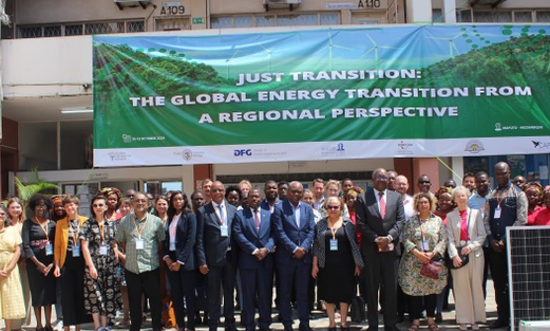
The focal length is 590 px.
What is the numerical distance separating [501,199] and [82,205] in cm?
941

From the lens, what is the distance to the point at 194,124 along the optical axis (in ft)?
34.9

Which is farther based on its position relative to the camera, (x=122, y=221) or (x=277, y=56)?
(x=277, y=56)

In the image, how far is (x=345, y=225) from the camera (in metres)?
6.70

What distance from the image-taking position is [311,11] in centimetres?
1373

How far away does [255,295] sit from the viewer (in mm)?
7339

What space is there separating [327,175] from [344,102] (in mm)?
2697

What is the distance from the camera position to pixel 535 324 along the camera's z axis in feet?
19.9

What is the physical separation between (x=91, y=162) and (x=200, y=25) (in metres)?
4.04

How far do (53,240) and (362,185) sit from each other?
7.74 metres

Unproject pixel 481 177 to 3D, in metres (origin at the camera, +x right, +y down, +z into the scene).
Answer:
(2.57, 0.14, 7.40)

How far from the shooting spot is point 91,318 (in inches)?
266

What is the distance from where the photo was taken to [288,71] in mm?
10843

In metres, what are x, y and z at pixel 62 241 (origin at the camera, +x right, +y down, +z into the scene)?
(-2.40, 0.86, 6.63)

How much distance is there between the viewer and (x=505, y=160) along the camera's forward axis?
1378 centimetres

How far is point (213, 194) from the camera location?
6.80m

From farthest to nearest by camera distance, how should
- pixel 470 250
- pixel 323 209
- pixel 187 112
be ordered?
pixel 187 112
pixel 323 209
pixel 470 250

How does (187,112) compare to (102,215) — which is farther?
(187,112)

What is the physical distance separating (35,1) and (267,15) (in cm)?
547

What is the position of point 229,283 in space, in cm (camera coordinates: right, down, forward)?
(-52, 136, 678)

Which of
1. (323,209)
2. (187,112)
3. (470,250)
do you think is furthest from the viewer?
(187,112)

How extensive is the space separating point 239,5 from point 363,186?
16.7ft

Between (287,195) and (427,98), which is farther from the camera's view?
(427,98)
